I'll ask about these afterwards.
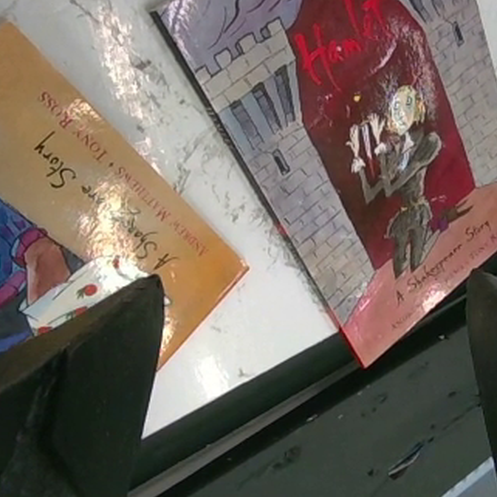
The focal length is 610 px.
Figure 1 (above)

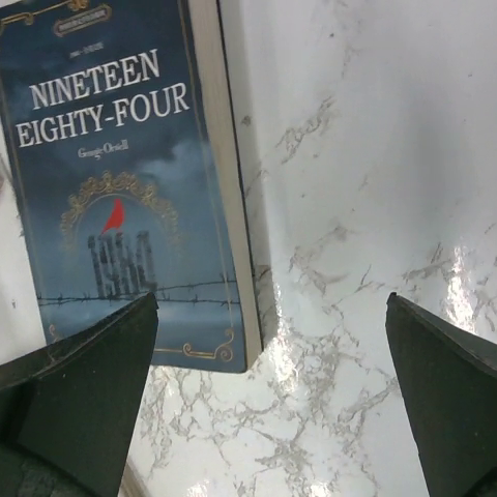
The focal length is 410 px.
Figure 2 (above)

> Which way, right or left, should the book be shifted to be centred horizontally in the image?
right
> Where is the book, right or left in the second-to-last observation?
right
